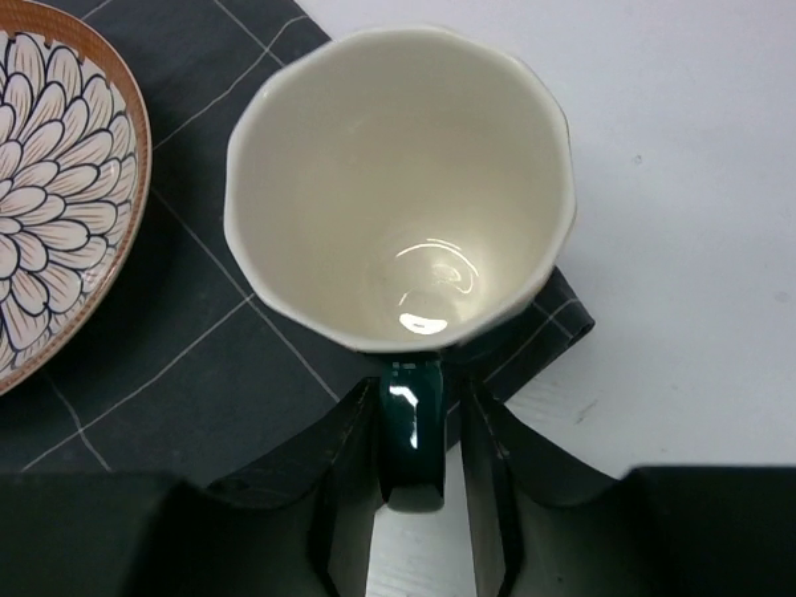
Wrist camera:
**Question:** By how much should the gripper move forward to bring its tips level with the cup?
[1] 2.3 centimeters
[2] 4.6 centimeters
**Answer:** [2] 4.6 centimeters

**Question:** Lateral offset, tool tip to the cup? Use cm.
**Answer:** Left 0.7 centimeters

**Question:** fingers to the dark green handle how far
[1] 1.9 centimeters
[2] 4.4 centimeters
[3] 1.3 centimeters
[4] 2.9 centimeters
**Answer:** [4] 2.9 centimeters

